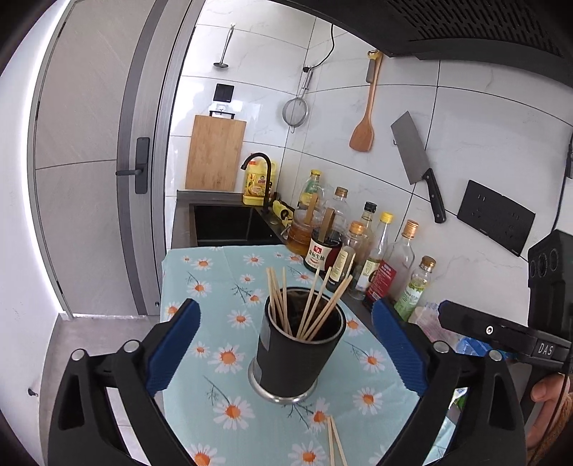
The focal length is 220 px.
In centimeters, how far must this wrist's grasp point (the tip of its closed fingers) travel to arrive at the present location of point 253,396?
26.8

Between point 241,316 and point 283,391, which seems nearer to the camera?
point 283,391

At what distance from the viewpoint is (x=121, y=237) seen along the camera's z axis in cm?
95.8

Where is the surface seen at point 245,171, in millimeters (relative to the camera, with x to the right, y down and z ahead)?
(-217, -349, 1073)

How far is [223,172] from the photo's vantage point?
1018 millimetres

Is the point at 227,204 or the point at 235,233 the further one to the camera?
the point at 235,233

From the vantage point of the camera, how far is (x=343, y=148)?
70.2cm

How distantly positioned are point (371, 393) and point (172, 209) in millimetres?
1115

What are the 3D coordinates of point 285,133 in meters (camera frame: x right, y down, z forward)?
(-0.014, -0.557, 1.062)

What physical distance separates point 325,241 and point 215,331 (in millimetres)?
382

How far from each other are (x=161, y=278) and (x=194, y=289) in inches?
35.11

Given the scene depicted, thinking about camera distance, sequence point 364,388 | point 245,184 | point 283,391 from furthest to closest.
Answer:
point 245,184
point 364,388
point 283,391

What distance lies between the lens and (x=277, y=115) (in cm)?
99.9

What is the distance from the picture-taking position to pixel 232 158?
39.66 inches

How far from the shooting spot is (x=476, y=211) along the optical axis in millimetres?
323

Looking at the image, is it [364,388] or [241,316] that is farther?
[241,316]

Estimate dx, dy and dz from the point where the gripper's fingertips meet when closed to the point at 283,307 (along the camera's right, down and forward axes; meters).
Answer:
(-0.006, 0.056, 0.159)

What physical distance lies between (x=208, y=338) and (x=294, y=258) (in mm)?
402

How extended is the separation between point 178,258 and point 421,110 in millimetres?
765

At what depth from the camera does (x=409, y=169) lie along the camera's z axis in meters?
0.475

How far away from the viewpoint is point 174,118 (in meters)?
0.811

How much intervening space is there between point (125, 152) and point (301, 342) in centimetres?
110.6

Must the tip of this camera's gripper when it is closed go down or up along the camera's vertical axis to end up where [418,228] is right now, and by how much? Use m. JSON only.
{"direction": "up", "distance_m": 0.062}

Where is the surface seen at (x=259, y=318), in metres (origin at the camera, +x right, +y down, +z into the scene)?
(-0.062, 0.167, 0.449)

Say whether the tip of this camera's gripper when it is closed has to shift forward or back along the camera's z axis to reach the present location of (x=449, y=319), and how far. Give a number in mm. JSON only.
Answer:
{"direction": "back", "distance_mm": 18}

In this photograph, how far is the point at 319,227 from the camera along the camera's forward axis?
65.8cm

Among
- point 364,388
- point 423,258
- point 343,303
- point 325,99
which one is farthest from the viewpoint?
point 325,99
